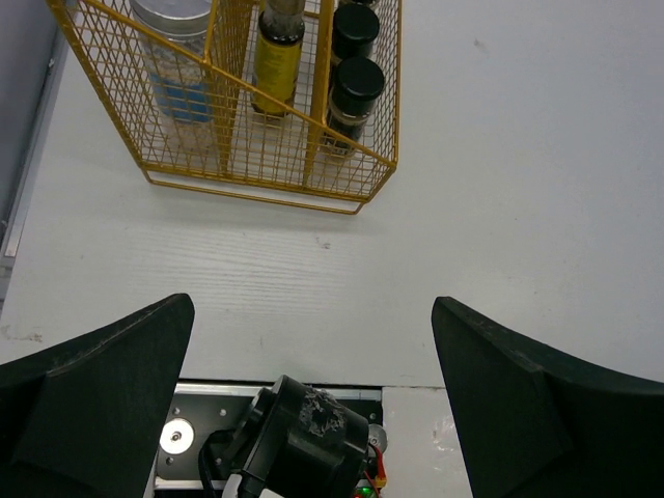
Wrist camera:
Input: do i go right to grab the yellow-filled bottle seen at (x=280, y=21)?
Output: no
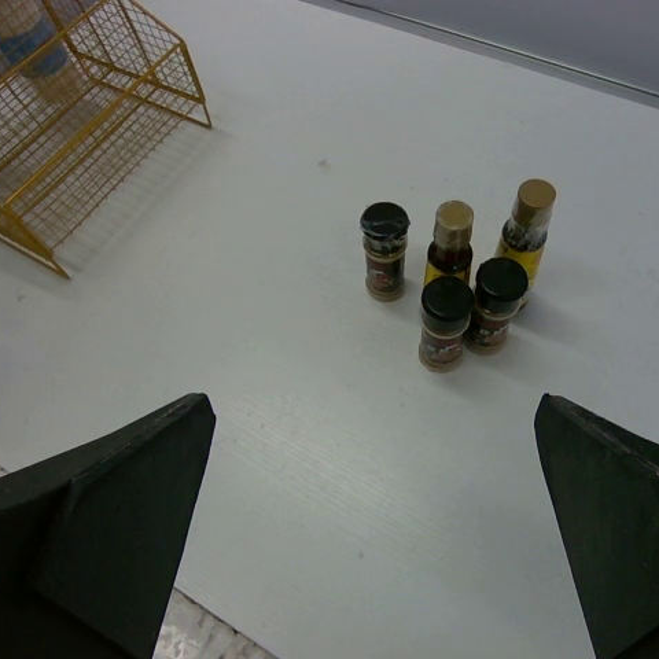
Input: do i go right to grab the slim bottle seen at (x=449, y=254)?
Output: yes
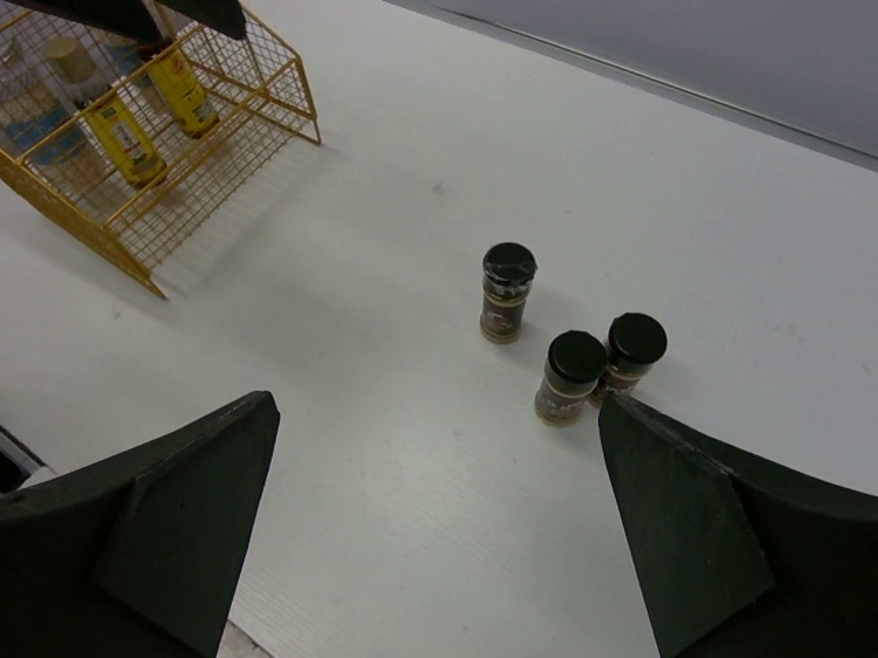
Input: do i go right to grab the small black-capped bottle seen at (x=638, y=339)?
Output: yes
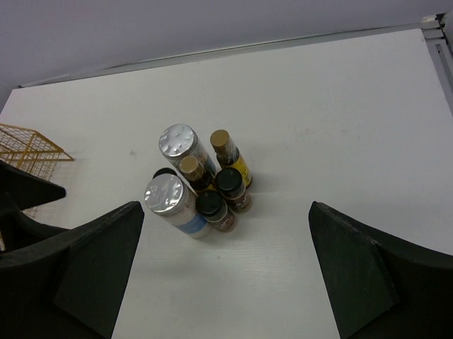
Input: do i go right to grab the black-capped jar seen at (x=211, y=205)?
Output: no
